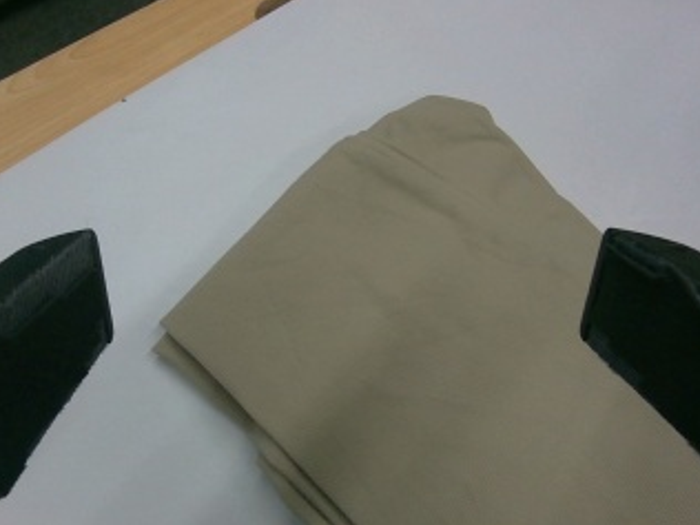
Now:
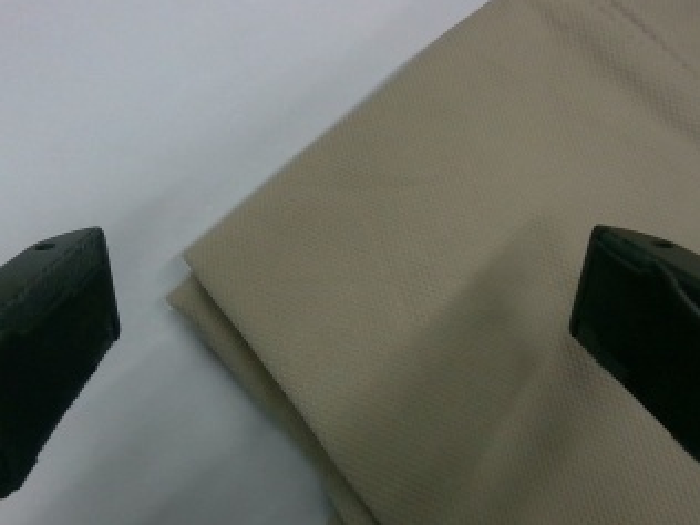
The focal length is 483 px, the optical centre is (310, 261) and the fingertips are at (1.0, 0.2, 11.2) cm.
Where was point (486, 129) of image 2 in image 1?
[337, 224]
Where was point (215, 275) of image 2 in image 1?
[184, 331]
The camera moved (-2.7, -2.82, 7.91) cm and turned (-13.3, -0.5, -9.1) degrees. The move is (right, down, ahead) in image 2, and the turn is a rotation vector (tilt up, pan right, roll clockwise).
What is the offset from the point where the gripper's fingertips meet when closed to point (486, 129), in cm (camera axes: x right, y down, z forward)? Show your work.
Same point in image 1: (337, 224)
Lens distortion: small
Corrected for the turn = (337, 224) rotated by (13.3, 0.5, 9.1) degrees = (358, 113)
Disparity in x = 358 - 486 = -128 px
Pixels from centre = 358 - 310 = 48 px
Depth = (focal length · move right - pixels from centre · move ahead) / disparity = (483 · (-2.7) - 48 · 7.91) / (-128) = (-1304.1 - 379.68) / (-128) = -1683.78 / (-128) = 13.2 cm
Right of the camera = (x - centre x) · depth / focal length = (486 - 310) · 13.2 / 483 = 4.8 cm
Down from the camera = (y - centre y) · depth / focal length = (129 - 261) · 13.2 / 483 = -3.6 cm
From the fingertips = (right, down, depth) - fingertips = (4.8, -3.6, 13.2) - (1.0, 0.2, 11.2) = (3.8, -3.8, 2.0) cm
Between the fingers? no
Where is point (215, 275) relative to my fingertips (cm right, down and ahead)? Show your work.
Same point in image 1: (184, 331)
Lens distortion: small
Corrected for the turn = (184, 331) rotated by (13.3, 0.5, 9.1) degrees = (188, 198)
Disparity in y = 198 - 275 = -77 px
Pixels from centre = 198 - 261 = -63 px
Depth = (focal length · move down - pixels from centre · move ahead) / disparity = (483 · (-2.82) - (-63) · 7.91) / (-77) = (-1362.06 - (-498.33)) / (-77) = -863.73 / (-77) = 11.2 cm
Right of the camera = (x - centre x) · depth / focal length = (215 - 310) · 11.2 / 483 = -2.2 cm
Down from the camera = (y - centre y) · depth / focal length = (275 - 261) · 11.2 / 483 = 0.3 cm
From the fingertips = (right, down, depth) - fingertips = (-2.2, 0.3, 11.2) - (1.0, 0.2, 11.2) = (-3.2, 0.1, 0.0) cm
Between the fingers? maybe
